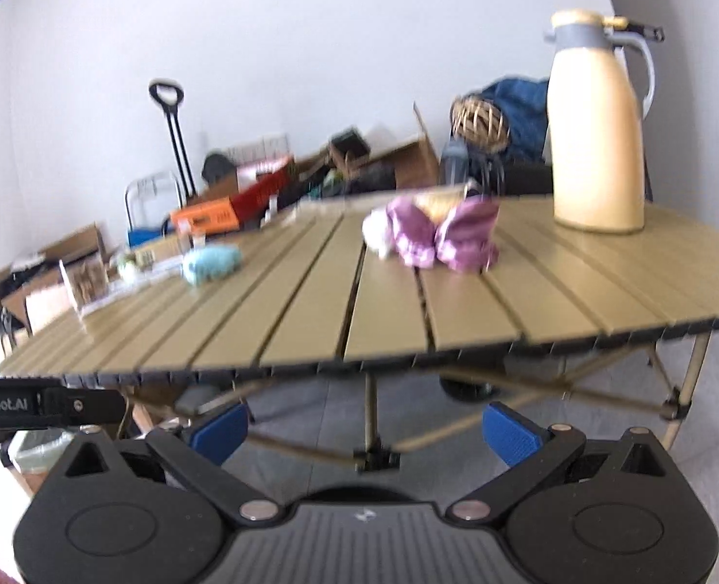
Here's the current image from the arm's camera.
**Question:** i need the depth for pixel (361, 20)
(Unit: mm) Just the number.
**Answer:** 1029

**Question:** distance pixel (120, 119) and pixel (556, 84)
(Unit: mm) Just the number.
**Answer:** 1593

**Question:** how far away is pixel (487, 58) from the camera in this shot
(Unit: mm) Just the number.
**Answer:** 1041

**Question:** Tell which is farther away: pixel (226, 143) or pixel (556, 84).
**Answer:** pixel (226, 143)

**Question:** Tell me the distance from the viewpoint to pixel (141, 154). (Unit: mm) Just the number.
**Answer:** 1243

